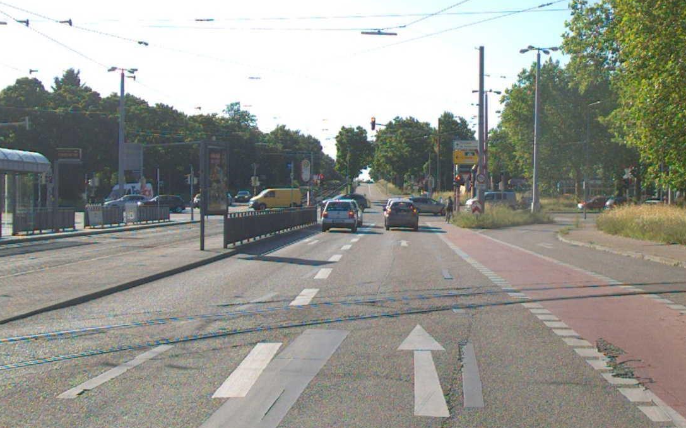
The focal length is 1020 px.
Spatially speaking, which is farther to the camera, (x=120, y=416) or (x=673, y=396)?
(x=673, y=396)

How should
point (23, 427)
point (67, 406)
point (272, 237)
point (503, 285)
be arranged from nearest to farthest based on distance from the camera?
point (23, 427) < point (67, 406) < point (503, 285) < point (272, 237)

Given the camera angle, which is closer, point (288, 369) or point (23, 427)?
point (23, 427)

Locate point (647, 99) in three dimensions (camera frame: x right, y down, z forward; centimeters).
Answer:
(1126, -403, 3688)

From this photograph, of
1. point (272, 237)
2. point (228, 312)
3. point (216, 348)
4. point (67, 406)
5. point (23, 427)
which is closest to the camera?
point (23, 427)

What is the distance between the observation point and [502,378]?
8535 millimetres

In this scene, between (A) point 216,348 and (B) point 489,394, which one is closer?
(B) point 489,394

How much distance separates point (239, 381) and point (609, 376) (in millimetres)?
3136

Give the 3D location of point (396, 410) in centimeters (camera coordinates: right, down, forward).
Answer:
(39, 134, 735)

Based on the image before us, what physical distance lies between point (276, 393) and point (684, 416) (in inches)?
119

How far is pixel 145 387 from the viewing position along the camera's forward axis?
834 cm

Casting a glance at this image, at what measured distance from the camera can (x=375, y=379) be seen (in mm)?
8556

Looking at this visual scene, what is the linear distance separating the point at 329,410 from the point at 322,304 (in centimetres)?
691

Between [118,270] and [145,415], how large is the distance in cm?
1312

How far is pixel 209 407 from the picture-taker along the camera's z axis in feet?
24.0

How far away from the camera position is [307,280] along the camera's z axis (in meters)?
18.8

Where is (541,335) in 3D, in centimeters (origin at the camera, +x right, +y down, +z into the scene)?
(217, 127, 1104)

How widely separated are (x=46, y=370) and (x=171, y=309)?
4.74 metres

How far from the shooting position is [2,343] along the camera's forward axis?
10.7 meters

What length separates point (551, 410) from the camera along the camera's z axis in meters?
7.38

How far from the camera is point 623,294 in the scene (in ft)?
51.9

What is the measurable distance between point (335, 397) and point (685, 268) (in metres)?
16.4

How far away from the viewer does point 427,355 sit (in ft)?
32.0
